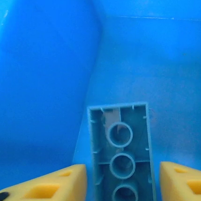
How far ahead, along the approach direction, is the light blue brick @ (121, 163) from the gripper fingers?

about 0.009 meters

